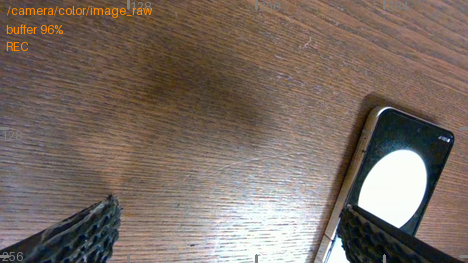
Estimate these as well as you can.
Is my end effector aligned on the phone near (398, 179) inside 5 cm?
no

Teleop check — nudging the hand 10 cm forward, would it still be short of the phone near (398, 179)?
no

